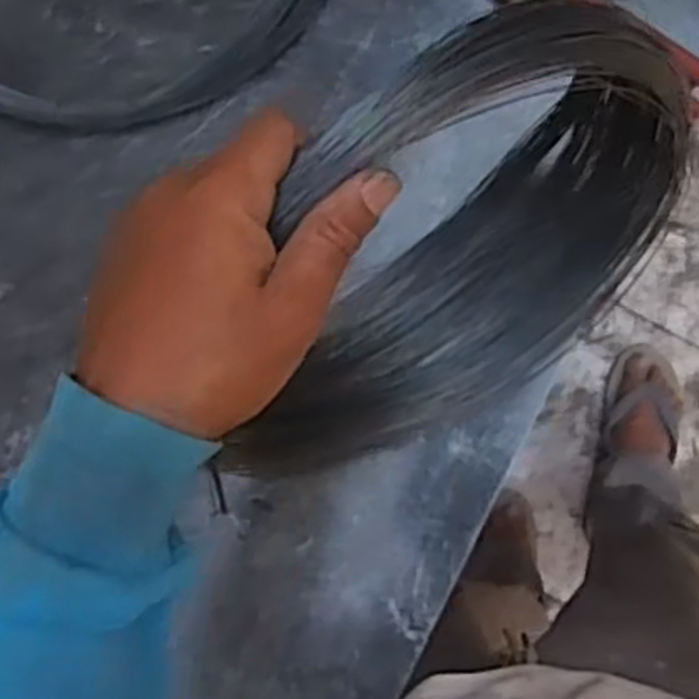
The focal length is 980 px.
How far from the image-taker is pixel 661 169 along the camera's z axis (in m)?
0.503

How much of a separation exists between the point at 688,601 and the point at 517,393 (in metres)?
0.274

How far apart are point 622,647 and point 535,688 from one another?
4.92 inches

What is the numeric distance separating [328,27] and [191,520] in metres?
0.313

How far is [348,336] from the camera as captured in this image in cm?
60.6

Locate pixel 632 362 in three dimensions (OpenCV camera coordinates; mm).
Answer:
(385, 17, 1311)

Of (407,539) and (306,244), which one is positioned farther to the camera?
(407,539)

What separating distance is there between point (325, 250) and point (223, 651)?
1.128 feet

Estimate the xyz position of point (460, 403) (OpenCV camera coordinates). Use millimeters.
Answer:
(68, 32, 600)

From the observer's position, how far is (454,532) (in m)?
0.599

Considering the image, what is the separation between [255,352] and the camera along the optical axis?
32.4cm

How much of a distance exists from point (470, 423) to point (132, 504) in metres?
0.312

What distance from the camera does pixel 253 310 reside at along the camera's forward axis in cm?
32.1

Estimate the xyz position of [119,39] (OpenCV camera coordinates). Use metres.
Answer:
(-0.147, -0.200, 0.634)

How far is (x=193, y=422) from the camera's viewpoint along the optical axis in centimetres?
32.2

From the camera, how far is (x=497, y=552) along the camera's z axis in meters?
1.305

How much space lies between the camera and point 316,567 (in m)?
0.602

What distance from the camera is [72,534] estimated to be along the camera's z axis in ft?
1.043

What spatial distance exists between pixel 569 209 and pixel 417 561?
0.740ft
